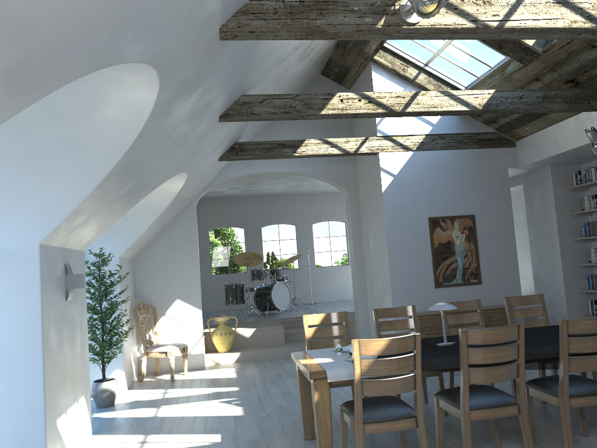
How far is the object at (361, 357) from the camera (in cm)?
405.7
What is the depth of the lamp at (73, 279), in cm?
454.4
